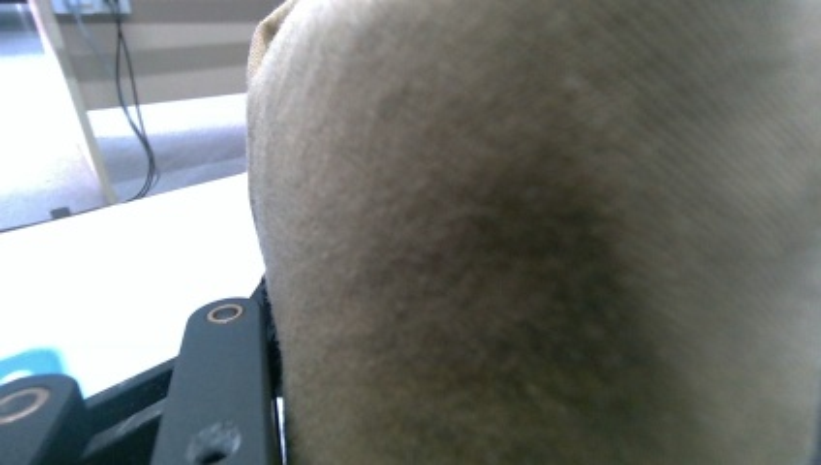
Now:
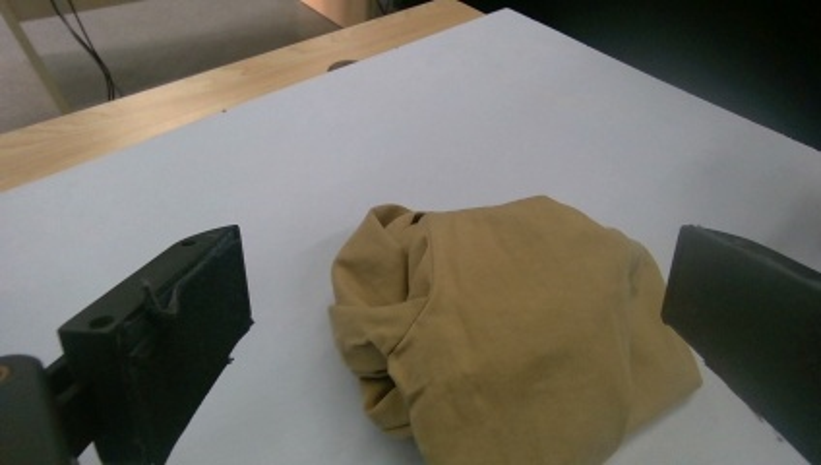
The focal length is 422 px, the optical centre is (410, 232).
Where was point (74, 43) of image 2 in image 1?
[123, 128]
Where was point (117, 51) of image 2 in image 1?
[159, 137]
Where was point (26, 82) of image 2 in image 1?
[74, 158]
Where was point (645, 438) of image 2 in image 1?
out of view
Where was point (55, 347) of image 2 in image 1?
hidden
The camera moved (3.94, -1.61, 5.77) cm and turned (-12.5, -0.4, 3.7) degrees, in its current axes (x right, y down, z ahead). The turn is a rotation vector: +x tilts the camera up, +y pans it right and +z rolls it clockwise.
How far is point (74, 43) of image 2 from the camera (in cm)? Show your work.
Same point in image 1: (123, 128)
Lens distortion: small
Without the rotation = (123, 128) rotated by (12.5, 0.4, -3.7) degrees = (96, 45)
Disparity in x = 96 − 74 = 22 px
Pixels from centre = 96 − 410 = -314 px
Depth = (focal length × move right − pixels from centre × move ahead) ÷ disparity = (422 × 3.94 − (-314) × 5.77) ÷ 22 = (1662.68 − (-1811.78)) ÷ 22 = 3474.46 ÷ 22 = 157.9 cm
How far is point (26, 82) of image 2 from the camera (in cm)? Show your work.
Same point in image 1: (74, 158)
Lens distortion: small
Without the rotation = (74, 158) rotated by (12.5, 0.4, -3.7) degrees = (52, 82)
Disparity in x = 52 − 26 = 26 px
Pixels from centre = 52 − 410 = -358 px
Depth = (focal length × move right − pixels from centre × move ahead) ÷ disparity = (422 × 3.94 − (-358) × 5.77) ÷ 26 = (1662.68 − (-2065.66)) ÷ 26 = 3728.34 ÷ 26 = 143.4 cm
